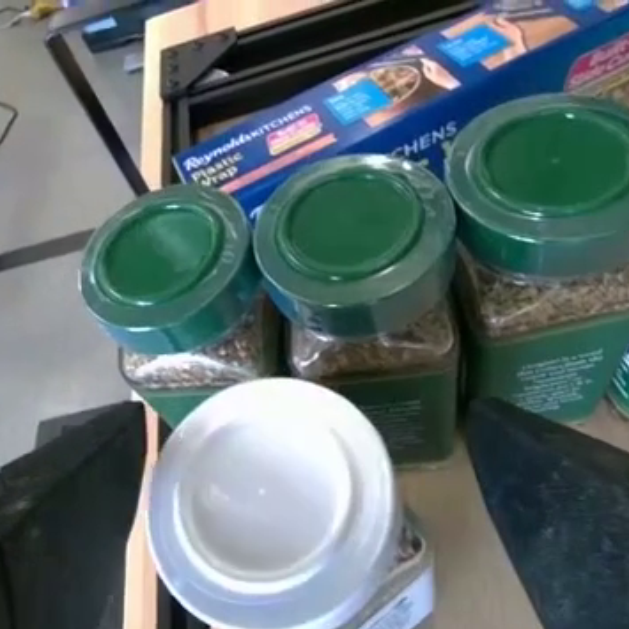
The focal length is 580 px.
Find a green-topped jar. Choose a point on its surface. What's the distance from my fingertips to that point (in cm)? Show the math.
Where the fingertips would meet: pixel (308, 425), depth ~ 11.0 cm
Green-topped jar: pixel (174, 298), depth ~ 12.9 cm
Ahead = object depth - fingertip depth = 12.9 - 11.0 = 1.9 cm
Right of the fingertips ~ -2.8 cm
Down from the fingertips ~ -2.5 cm
Distance = sqrt(ahead**2 + right**2 + down**2) = sqrt(1.9**2 + (-2.8)**2 + (-2.5)**2) = 4.2 cm
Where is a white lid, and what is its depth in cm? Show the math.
Pixel: (273, 489)
Opposite edges: (149, 507), (399, 507)
Size in pixels = 399 - 149 = 250 px
Actual size ~ 3.9 cm
Distance = focal length * actual size / size in pixels = 580 * 3.9 / 250 = 9.0 cm
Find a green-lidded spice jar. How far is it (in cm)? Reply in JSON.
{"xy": [560, 179], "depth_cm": 11.5}
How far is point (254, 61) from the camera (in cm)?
42.9
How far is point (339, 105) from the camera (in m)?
0.301
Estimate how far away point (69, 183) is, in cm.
184.0
